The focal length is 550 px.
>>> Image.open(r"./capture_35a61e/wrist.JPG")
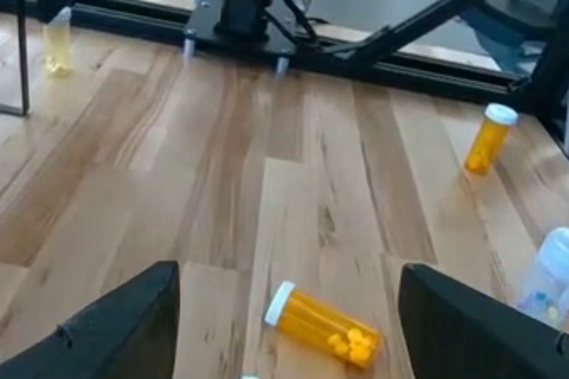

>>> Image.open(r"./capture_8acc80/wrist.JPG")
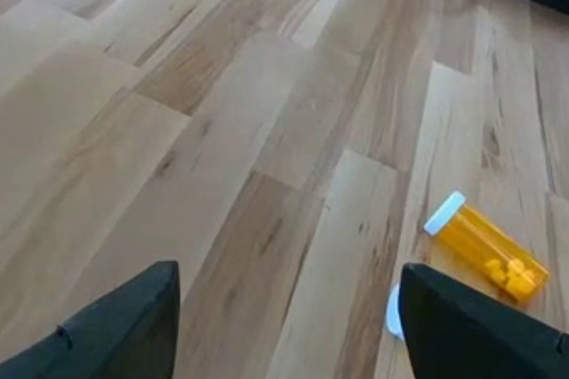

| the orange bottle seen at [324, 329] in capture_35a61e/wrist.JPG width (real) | 25 millimeters |
